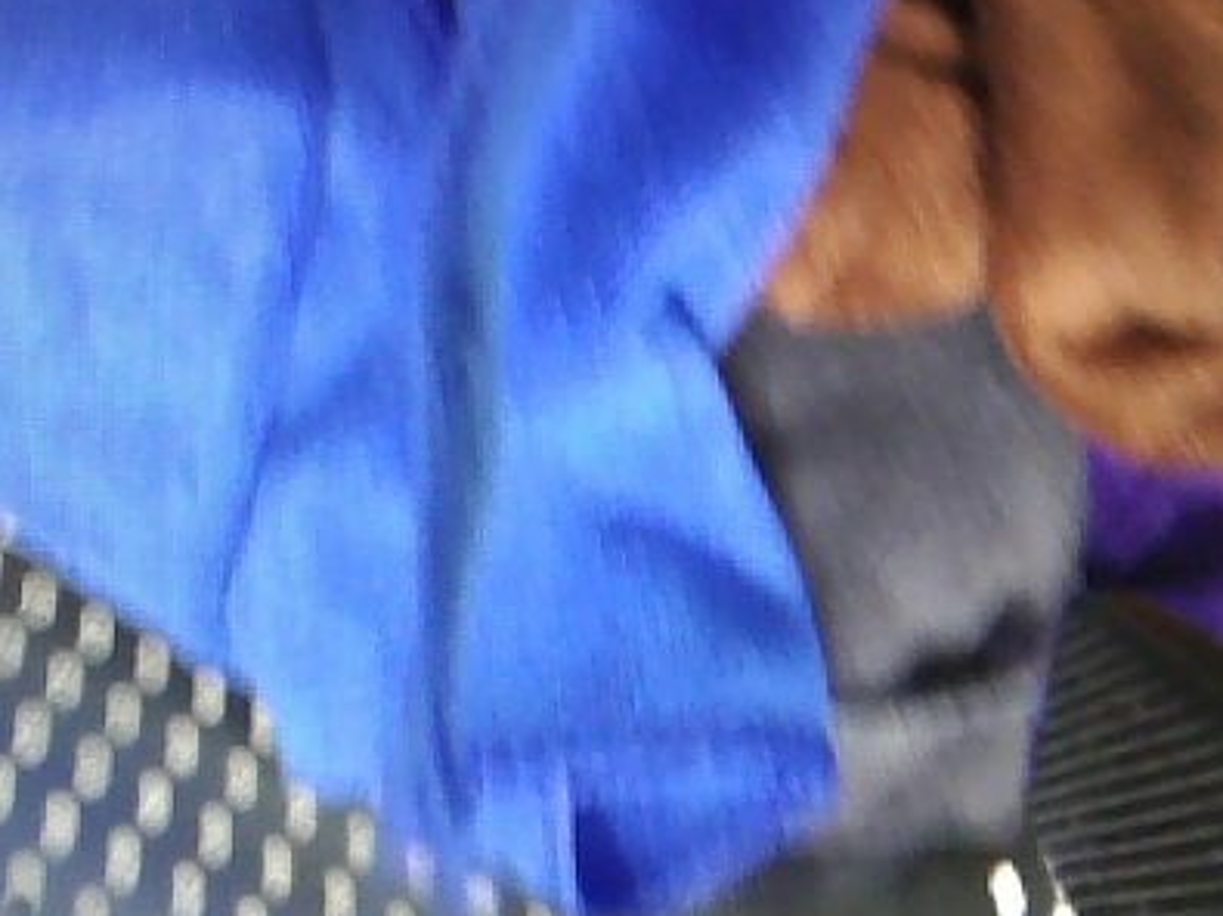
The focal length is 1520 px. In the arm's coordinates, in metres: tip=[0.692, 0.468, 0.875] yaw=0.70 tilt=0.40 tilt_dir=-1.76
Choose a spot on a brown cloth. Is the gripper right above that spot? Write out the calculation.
Brown cloth: at (1187, 44)
Where the gripper would land: (594, 331)
Gap right in the image ≈ 0.056 m
Gap up in the image ≈ 0.022 m
Image right, in the arm's axes = (cos(yaw), sin(yaw)) = (cos(0.70), sin(0.70)) = (0.765, 0.644)
Image up, in the arm's axes = (-sin(yaw), cos(yaw)) = (-0.644, 0.765)
Move = gap right × image right + gap up × image up = 0.056 × (0.765, 0.644) + 0.022 × (-0.644, 0.765) = (0.029, 0.053) m
Target = tip + move = (0.692, 0.468) + (0.029, 0.053) = (0.721, 0.521) m
Distance to move = √(0.029² + 0.053²) = 0.060 m
Lined up (within 0.02 m)? 0.060 ≥ 0.02, so no
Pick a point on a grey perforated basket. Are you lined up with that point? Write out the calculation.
Grey perforated basket: at (75, 880)
Where the gripper would land: (594, 331)
Gap right in the image ≈ -0.061 m
Gap up in the image ≈ -0.094 m
Image right, in the arm's axes = (cos(yaw), sin(yaw)) = (cos(0.70), sin(0.70)) = (0.765, 0.644)
Image up, in the arm's axes = (-sin(yaw), cos(yaw)) = (-0.644, 0.765)
Move = gap right × image right + gap up × image up = -0.061 × (0.765, 0.644) + (-0.094) × (-0.644, 0.765) = (0.014, -0.111) m
Target = tip + move = (0.692, 0.468) + (0.014, -0.111) = (0.706, 0.357) m
Distance to move = √(0.014² + (-0.111)²) = 0.112 m
Lined up (within 0.02 m)? 0.112 ≥ 0.02, so no
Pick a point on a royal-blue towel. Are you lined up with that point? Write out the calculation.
Royal-blue towel: at (292, 165)
Where the gripper would land: (594, 331)
Gap right in the image ≈ -0.040 m
Gap up in the image ≈ 0.006 m
Image right, in the arm's axes = (cos(yaw), sin(yaw)) = (cos(0.70), sin(0.70)) = (0.765, 0.644)
Image up, in the arm's axes = (-sin(yaw), cos(yaw)) = (-0.644, 0.765)
Move = gap right × image right + gap up × image up = -0.040 × (0.765, 0.644) + 0.006 × (-0.644, 0.765) = (-0.034, -0.021) m
Target = tip + move = (0.692, 0.468) + (-0.034, -0.021) = (0.658, 0.447) m
Distance to move = √((-0.034)² + (-0.021)²) = 0.040 m
Lined up (within 0.02 m)? 0.040 ≥ 0.02, so no
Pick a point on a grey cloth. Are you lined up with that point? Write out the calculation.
Grey cloth: at (924, 536)
Where the gripper would land: (594, 331)
Gap right in the image ≈ 0.041 m
Gap up in the image ≈ -0.038 m
Image right, in the arm's axes = (cos(yaw), sin(yaw)) = (cos(0.70), sin(0.70)) = (0.765, 0.644)
Image up, in the arm's axes = (-sin(yaw), cos(yaw)) = (-0.644, 0.765)
Move = gap right × image right + gap up × image up = 0.041 × (0.765, 0.644) + (-0.038) × (-0.644, 0.765) = (0.056, -0.003) m
Target = tip + move = (0.692, 0.468) + (0.056, -0.003) = (0.748, 0.465) m
Distance to move = √(0.056² + (-0.003)²) = 0.056 m
Lined up (within 0.02 m)? 0.056 ≥ 0.02, so no
